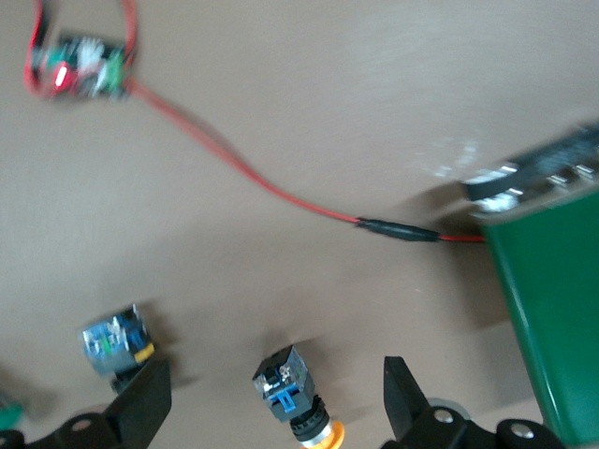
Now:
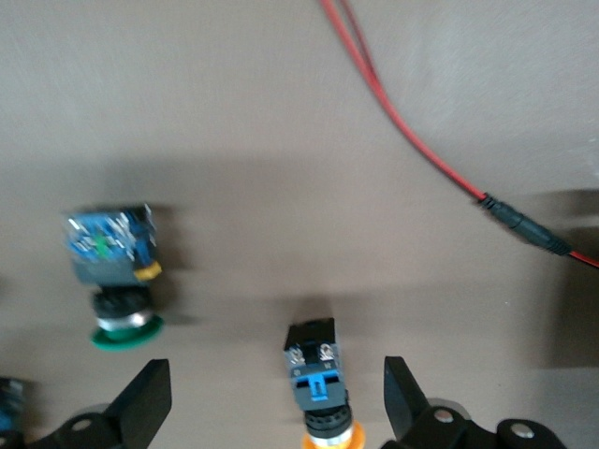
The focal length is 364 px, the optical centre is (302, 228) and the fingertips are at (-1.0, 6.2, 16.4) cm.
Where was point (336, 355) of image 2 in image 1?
[292, 372]
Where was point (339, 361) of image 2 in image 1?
[299, 376]
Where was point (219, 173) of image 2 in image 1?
[173, 267]
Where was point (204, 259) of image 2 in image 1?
[185, 331]
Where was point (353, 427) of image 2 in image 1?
[332, 425]
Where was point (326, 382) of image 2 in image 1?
[291, 395]
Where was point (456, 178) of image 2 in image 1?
[332, 214]
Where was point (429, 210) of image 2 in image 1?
[325, 242]
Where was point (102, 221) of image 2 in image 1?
[103, 327]
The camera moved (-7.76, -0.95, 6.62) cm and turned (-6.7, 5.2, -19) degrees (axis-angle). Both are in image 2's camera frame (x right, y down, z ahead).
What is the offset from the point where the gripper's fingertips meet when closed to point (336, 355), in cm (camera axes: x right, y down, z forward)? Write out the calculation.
In image 1: (292, 372)
Lens distortion: small
Without the rotation = (292, 372) rotated by (6.7, -5.2, 19) degrees = (222, 311)
Disparity in x = 222 − 336 = -114 px
Pixels from centre = 222 − 302 = -80 px
Depth = (focal length × move right − pixels from centre × move ahead) ÷ disparity = (364 × (-7.76) − (-80) × 6.62) ÷ (-114) = (-2824.64 − (-529.6)) ÷ (-114) = -2295.04 ÷ (-114) = 20.1 cm
Right of the camera = (x − centre x) × depth ÷ focal length = (336 − 302) × 20.1 ÷ 364 = 1.9 cm
Down from the camera = (y − centre y) × depth ÷ focal length = (355 − 228) × 20.1 ÷ 364 = 7.0 cm
From the fingertips = (right, down, depth) − fingertips = (1.9, 7.0, 20.1) − (-1.0, 6.2, 16.4) = (2.9, 0.8, 3.7) cm
Is that point where the fingertips would close? no
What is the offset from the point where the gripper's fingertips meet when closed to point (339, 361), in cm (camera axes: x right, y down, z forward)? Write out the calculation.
In image 1: (299, 376)
Lens distortion: small
Without the rotation = (299, 376) rotated by (6.7, -5.2, 19) degrees = (227, 316)
Disparity in x = 227 − 339 = -112 px
Pixels from centre = 227 − 302 = -75 px
Depth = (focal length × move right − pixels from centre × move ahead) ÷ disparity = (364 × (-7.76) − (-75) × 6.62) ÷ (-112) = (-2824.64 − (-496.5)) ÷ (-112) = -2328.14 ÷ (-112) = 20.8 cm
Right of the camera = (x − centre x) × depth ÷ focal length = (339 − 302) × 20.8 ÷ 364 = 2.1 cm
Down from the camera = (y − centre y) × depth ÷ focal length = (361 − 228) × 20.8 ÷ 364 = 7.6 cm
From the fingertips = (right, down, depth) − fingertips = (2.1, 7.6, 20.8) − (-1.0, 6.2, 16.4) = (3.1, 1.4, 4.4) cm
Is that point where the fingertips would close? no
